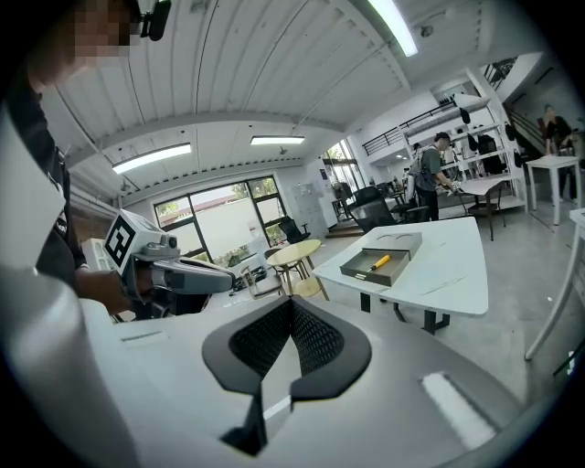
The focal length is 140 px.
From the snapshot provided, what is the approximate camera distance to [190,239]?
10.029 ft

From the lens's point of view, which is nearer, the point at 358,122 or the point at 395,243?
the point at 395,243

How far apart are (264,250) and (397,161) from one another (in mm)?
8578

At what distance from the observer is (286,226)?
12.759 feet

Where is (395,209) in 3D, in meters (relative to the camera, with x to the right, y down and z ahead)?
(2.185, -0.429, 2.566)

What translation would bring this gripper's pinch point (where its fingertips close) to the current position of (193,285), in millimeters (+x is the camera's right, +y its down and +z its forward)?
(-117, 16, 35)

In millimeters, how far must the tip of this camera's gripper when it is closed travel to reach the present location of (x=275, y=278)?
1714

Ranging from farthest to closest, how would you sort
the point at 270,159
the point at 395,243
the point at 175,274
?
1. the point at 270,159
2. the point at 395,243
3. the point at 175,274

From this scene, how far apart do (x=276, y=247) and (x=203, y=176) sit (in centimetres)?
265.7

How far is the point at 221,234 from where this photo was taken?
344.1 cm

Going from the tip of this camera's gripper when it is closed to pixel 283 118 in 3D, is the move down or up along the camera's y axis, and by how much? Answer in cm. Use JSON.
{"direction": "up", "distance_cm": 211.7}

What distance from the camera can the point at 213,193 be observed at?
11.191 ft

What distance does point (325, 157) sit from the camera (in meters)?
5.211

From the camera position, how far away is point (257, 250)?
11.513ft

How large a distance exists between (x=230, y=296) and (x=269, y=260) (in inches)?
69.53

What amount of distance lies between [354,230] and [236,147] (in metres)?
3.555

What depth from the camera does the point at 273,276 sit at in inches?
70.86

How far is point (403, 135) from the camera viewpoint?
183.6 centimetres

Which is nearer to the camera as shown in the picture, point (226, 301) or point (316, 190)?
point (226, 301)

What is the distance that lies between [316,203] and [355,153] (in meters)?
3.598

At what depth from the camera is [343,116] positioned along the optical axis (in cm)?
263.3

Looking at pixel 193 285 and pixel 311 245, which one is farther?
pixel 311 245

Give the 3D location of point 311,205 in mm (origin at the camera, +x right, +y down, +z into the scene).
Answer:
(538, -753, 4170)

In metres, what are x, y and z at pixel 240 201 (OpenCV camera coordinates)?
(-1.526, -0.815, 3.800)

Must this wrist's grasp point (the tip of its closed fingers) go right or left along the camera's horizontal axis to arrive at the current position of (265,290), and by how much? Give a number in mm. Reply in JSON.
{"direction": "left", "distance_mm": 308}

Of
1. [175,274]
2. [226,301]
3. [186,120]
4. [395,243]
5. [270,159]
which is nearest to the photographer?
[175,274]

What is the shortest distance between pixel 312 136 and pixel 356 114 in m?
1.286
